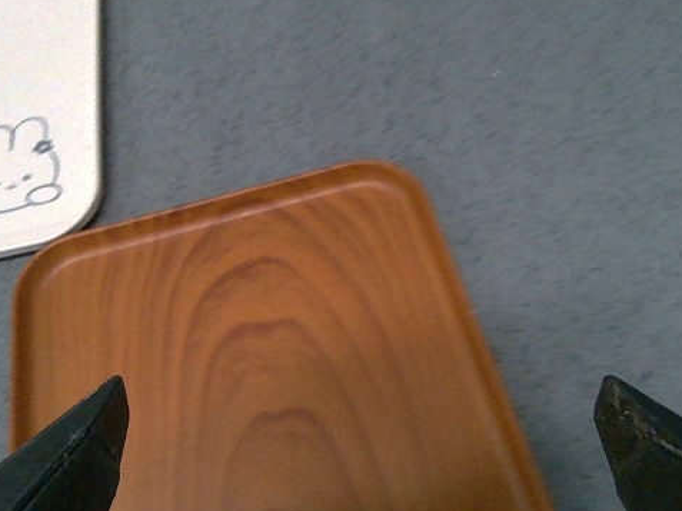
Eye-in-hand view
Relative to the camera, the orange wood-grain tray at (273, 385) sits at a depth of 25.7 cm.
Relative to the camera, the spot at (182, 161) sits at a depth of 32.9 cm.
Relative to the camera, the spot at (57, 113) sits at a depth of 34.6 cm.
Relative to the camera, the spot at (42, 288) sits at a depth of 28.5 cm.
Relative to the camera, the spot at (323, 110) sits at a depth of 34.1 cm.
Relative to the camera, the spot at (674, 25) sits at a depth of 35.8 cm.
